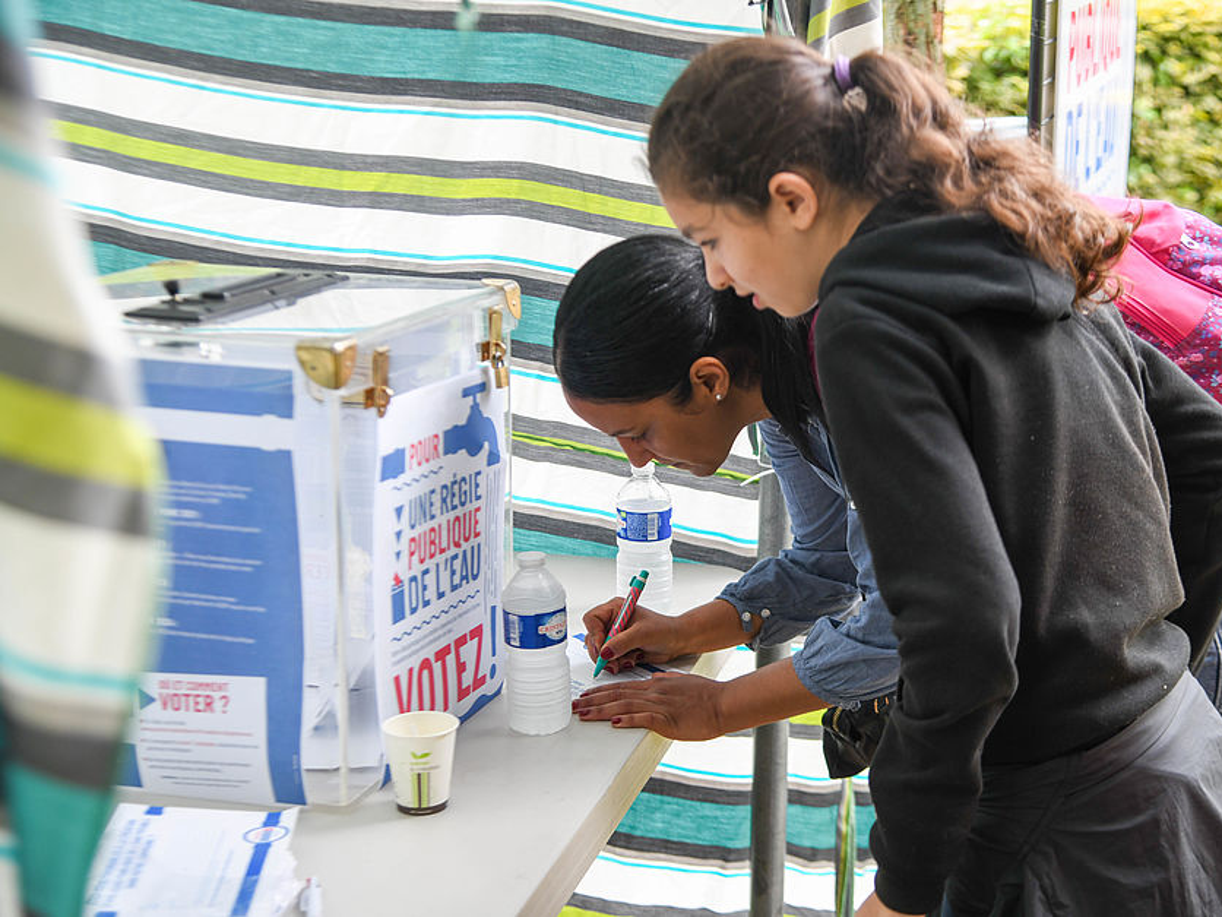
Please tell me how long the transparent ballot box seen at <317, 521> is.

1.6 ft

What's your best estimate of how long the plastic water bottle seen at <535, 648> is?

0.6 ft

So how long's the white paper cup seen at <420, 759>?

0.3 ft

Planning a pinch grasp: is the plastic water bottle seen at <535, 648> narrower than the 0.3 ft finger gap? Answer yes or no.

Yes

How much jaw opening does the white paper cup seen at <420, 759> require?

0.2 ft

